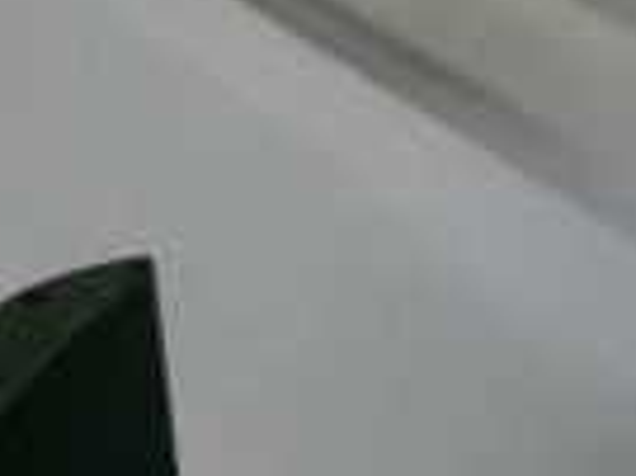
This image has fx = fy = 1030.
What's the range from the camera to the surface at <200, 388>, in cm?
approx. 14.8cm
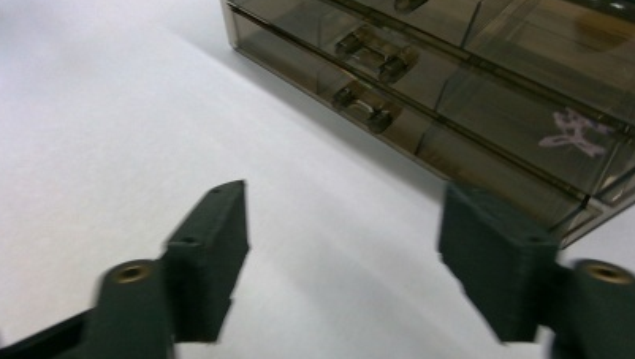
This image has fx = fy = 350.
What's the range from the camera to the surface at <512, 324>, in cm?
approx. 7.1cm
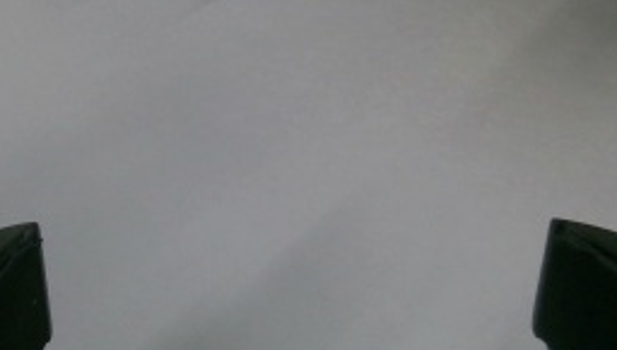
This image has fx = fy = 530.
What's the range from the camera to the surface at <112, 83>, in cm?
approx. 18.7cm
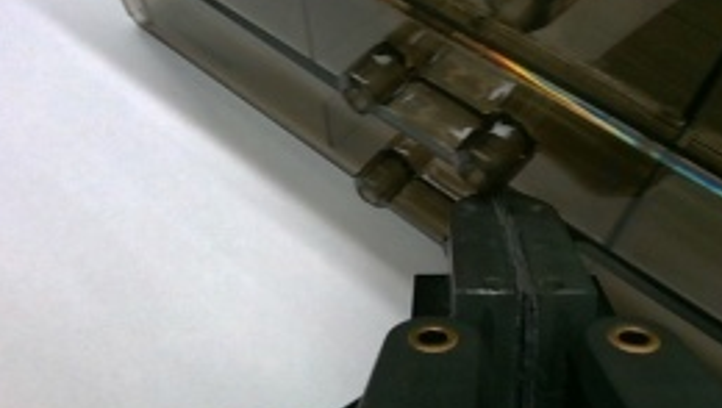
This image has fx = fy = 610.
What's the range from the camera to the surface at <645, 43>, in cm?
approx. 7.3cm
